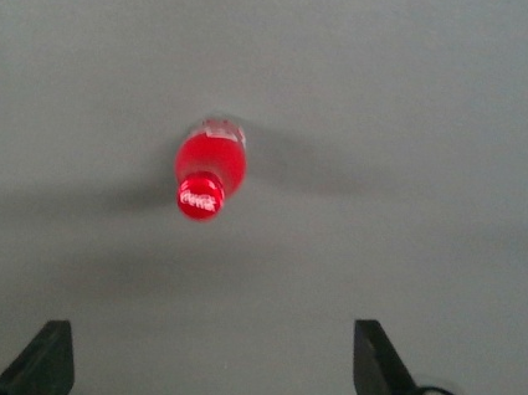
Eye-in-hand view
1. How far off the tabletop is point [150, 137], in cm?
0.0 cm
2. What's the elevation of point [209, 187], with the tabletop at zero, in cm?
18.3 cm
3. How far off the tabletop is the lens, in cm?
44.6 cm
